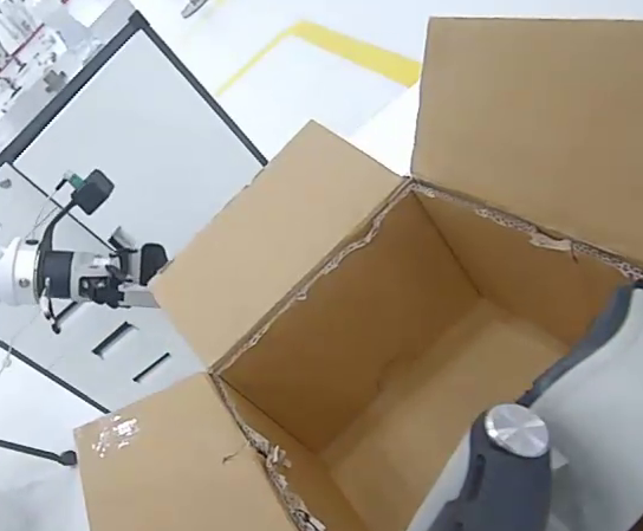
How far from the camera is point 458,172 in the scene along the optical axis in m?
0.457

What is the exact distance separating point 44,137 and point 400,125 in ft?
1.911

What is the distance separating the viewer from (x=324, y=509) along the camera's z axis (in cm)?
42.5

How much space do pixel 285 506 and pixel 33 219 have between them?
2.728 ft

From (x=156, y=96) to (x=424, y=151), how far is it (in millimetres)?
646

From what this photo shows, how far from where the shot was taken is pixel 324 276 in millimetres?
481

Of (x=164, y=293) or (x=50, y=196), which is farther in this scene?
(x=50, y=196)

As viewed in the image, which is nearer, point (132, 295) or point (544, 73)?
point (544, 73)

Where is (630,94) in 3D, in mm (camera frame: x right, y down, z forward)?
(154, -85, 322)

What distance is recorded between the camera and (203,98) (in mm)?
1028

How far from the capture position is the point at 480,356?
552 mm

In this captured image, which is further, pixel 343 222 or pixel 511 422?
pixel 343 222

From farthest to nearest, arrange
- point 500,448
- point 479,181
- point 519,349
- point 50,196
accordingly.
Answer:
point 50,196 → point 519,349 → point 479,181 → point 500,448

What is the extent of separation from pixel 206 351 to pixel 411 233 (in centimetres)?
19.8

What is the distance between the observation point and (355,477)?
533 mm

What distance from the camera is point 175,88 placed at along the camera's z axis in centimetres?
98.6

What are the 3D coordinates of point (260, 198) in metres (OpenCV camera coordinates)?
(-0.060, -0.057, 0.563)

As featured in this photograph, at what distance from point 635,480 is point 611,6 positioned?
1864 millimetres

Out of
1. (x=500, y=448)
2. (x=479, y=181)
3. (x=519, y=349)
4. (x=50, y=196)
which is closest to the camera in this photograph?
(x=500, y=448)

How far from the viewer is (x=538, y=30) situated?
14.01 inches

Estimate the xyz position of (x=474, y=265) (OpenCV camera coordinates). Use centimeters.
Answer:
(12.6, 0.5, 53.3)

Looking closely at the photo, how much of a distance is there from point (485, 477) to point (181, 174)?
1.049 m

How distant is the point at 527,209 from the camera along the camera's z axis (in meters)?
0.412
